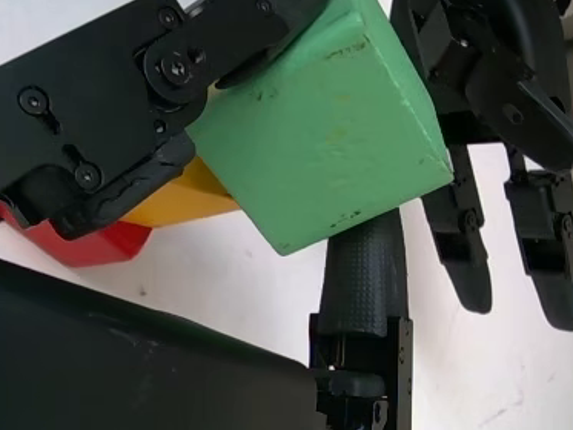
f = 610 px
- depth to the point at <417, 269> (metres): 0.483
- camera depth of the point at <72, 134> (metres): 0.080
- the point at <527, 6> observed depth (metres): 0.235
- the point at <424, 349> z distance from camera (metres): 0.480
